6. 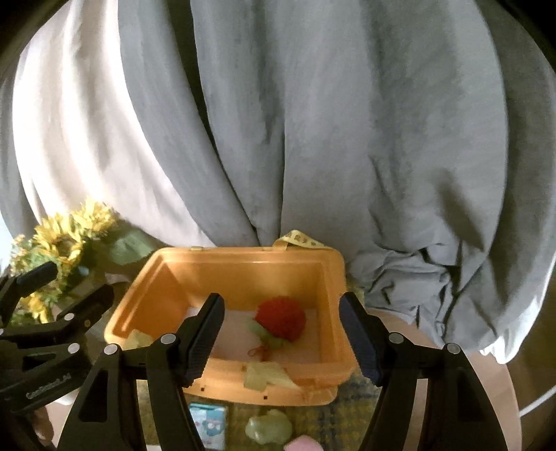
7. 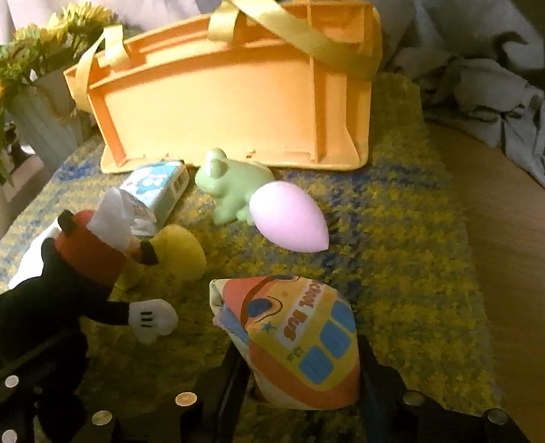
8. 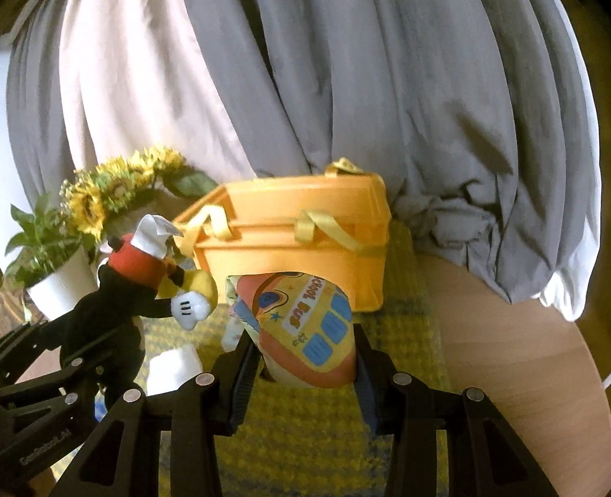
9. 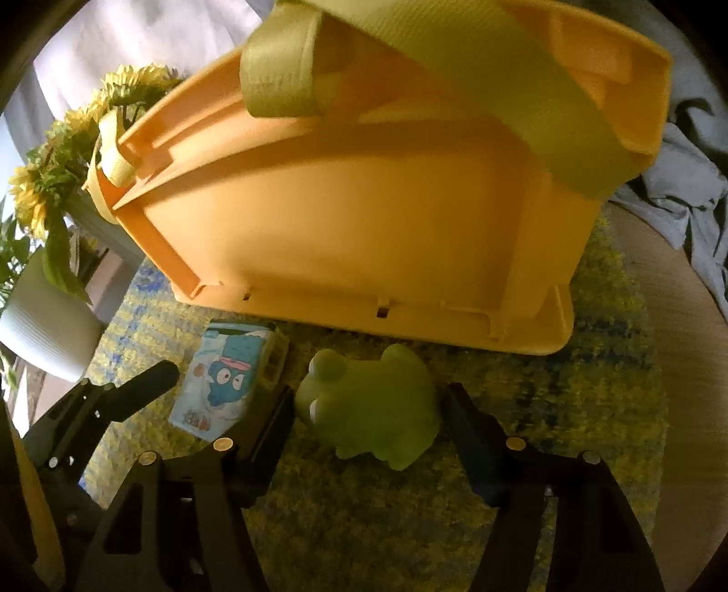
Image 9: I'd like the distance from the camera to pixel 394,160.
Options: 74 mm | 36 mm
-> 74 mm
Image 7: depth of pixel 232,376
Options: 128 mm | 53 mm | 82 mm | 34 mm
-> 82 mm
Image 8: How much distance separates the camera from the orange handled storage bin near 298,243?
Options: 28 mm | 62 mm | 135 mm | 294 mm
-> 294 mm
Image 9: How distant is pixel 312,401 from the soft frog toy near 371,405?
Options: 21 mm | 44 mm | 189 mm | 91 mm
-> 21 mm
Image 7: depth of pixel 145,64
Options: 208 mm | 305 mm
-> 208 mm
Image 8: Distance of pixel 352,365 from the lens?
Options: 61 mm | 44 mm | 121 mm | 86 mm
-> 86 mm
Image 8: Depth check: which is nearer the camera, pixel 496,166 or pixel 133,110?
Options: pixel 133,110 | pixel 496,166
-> pixel 496,166
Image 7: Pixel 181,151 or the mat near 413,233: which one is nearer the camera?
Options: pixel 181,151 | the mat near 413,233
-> the mat near 413,233
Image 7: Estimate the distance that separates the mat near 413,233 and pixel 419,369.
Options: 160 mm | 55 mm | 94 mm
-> 94 mm
